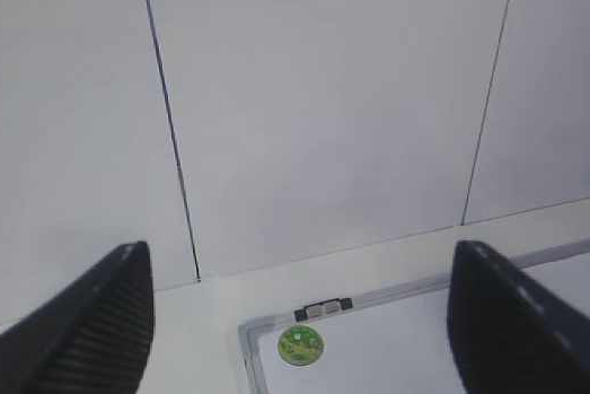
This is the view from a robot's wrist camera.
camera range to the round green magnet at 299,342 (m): 0.666
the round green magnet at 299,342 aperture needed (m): 0.054
